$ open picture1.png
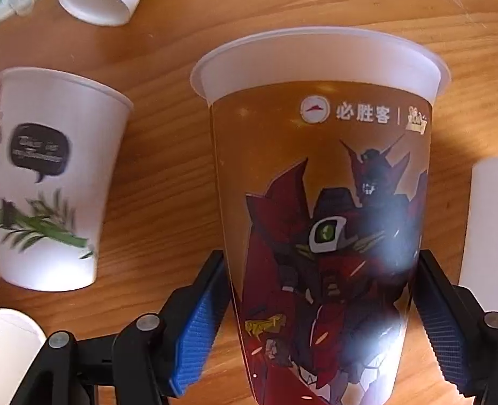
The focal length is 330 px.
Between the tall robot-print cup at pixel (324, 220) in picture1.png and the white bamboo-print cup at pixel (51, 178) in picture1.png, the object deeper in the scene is the white bamboo-print cup.
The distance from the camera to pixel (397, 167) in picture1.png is 3.0 inches.
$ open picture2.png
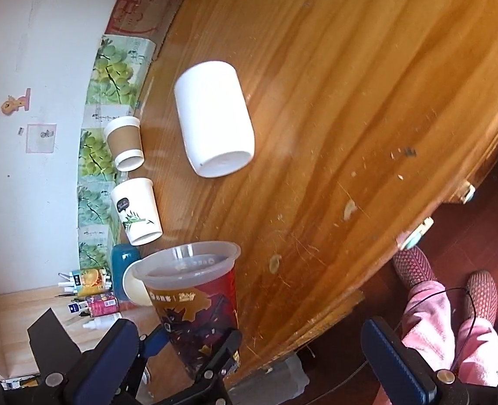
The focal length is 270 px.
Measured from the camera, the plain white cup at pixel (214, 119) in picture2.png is 7.9 inches away.
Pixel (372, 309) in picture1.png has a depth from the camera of 3.1 inches.
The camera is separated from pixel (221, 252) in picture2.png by 8.5 inches.
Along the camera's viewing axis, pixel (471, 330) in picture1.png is 2.5 inches out.
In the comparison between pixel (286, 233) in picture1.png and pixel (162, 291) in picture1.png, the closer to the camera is pixel (286, 233) in picture1.png.
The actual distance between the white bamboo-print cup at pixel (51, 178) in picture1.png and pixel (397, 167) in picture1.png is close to 4.7 inches.
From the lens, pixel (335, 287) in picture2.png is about 6.8 inches away.
